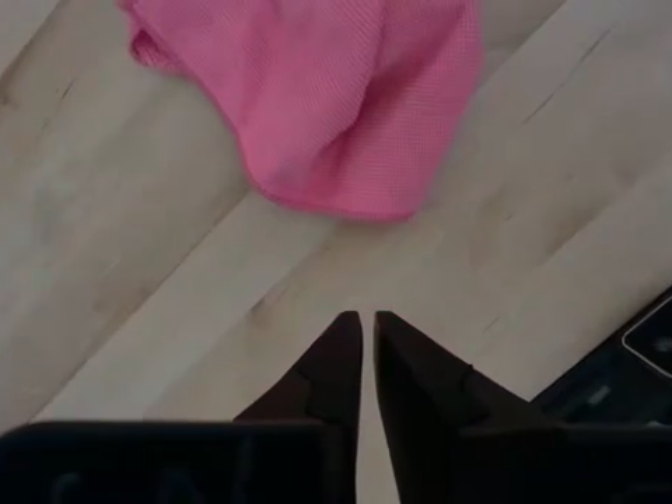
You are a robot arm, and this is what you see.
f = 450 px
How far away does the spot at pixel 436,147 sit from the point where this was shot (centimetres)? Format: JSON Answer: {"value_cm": 21.8}
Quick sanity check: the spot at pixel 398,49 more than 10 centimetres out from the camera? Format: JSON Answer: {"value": true}
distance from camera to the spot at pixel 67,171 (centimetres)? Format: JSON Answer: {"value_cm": 24.7}
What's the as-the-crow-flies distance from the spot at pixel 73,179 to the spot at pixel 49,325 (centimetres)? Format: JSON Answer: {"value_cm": 8.9}
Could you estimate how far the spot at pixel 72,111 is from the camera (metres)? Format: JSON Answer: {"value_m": 0.241}
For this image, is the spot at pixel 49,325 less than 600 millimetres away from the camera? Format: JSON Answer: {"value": true}
